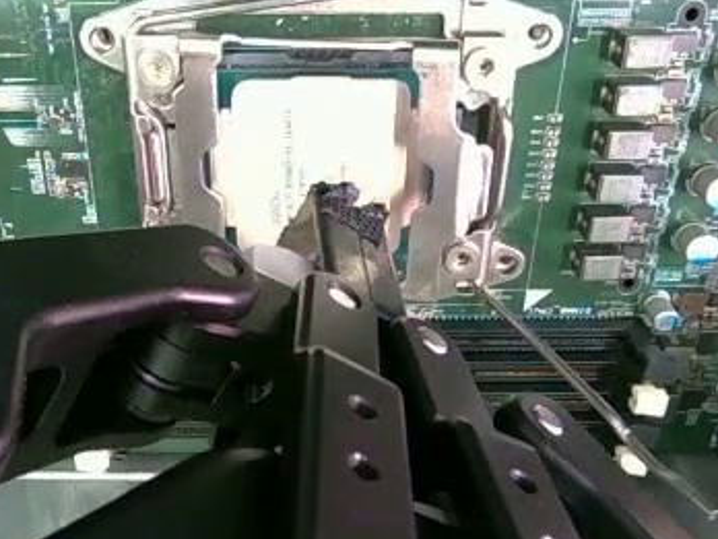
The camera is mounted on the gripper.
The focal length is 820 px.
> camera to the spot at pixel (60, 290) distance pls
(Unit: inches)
3.5 inches
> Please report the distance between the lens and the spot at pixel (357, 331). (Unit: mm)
116 millimetres
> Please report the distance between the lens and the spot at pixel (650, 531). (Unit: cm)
10.4 centimetres
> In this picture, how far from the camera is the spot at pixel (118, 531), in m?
0.070 metres
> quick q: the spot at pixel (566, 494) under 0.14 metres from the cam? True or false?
true
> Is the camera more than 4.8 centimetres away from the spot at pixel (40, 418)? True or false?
true
